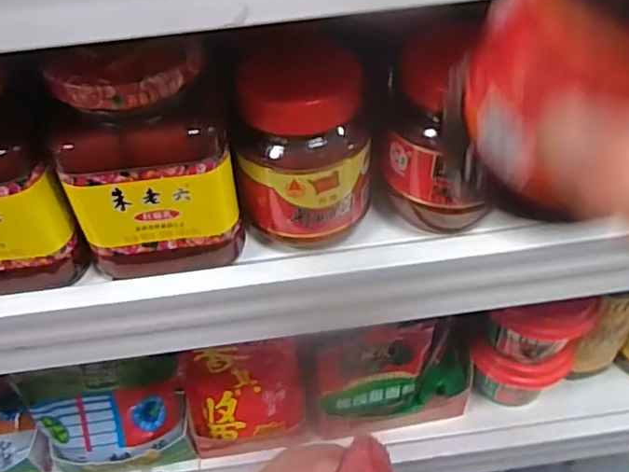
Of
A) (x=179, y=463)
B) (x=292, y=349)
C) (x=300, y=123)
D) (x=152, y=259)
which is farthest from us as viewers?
(x=179, y=463)

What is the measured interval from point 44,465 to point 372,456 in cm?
45.7

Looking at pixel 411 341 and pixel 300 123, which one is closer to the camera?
pixel 300 123

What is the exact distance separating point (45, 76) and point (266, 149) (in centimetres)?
12.1

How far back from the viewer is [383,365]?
1.848 feet

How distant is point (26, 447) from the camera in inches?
22.78

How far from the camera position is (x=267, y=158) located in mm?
349

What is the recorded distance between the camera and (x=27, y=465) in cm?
56.7

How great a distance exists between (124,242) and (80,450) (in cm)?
30.6

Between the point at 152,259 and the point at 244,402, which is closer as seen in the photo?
the point at 152,259

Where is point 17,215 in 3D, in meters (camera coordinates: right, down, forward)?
(-0.166, -0.011, 0.327)

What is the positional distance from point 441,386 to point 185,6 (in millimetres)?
499

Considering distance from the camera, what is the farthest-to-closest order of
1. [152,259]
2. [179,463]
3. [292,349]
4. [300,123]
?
[179,463] → [292,349] → [152,259] → [300,123]

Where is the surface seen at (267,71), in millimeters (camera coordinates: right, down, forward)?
(-26, -91, 330)

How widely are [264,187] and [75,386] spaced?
309 mm

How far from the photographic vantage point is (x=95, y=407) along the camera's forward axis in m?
0.545

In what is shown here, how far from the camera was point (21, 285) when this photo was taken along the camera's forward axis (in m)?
0.373

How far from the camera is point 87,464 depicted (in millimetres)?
555

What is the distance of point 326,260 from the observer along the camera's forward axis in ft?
1.294

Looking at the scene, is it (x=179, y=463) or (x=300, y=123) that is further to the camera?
(x=179, y=463)

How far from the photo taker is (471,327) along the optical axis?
1.926 ft

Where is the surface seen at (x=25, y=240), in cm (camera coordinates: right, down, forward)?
(-16.8, 0.2, 34.1)

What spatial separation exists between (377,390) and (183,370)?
7.42 inches
